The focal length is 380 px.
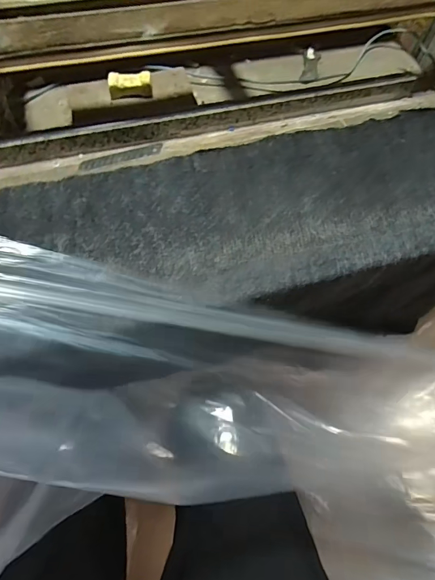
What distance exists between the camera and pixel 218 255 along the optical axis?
1.252 feet

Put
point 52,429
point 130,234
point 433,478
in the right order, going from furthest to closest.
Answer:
point 433,478, point 130,234, point 52,429

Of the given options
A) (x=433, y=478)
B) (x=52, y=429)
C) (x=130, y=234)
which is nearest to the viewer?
(x=52, y=429)

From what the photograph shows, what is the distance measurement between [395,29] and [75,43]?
1.506ft

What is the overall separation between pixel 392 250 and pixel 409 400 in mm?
405

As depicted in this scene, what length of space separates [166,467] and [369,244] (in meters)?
0.32

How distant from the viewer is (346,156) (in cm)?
45.1

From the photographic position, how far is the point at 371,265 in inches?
15.09

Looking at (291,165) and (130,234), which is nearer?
(130,234)

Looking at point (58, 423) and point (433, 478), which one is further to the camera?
point (433, 478)

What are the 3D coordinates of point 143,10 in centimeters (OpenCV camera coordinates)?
(-6.8, -25.5, 34.7)

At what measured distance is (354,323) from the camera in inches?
21.08

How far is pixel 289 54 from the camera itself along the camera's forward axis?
0.54 m

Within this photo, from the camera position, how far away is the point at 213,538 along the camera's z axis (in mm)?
413

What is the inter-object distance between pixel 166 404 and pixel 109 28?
0.39 metres

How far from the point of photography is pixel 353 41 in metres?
0.54

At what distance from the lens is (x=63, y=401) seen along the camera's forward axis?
0.36m

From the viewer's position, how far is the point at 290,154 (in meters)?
0.44

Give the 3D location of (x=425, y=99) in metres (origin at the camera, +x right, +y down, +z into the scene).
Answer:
(0.272, -0.249, 0.499)

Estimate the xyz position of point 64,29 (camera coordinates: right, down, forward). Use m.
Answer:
(-0.137, -0.233, 0.340)

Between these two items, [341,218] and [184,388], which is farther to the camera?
[184,388]

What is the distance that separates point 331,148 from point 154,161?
0.691 feet

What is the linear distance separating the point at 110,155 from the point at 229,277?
0.684ft
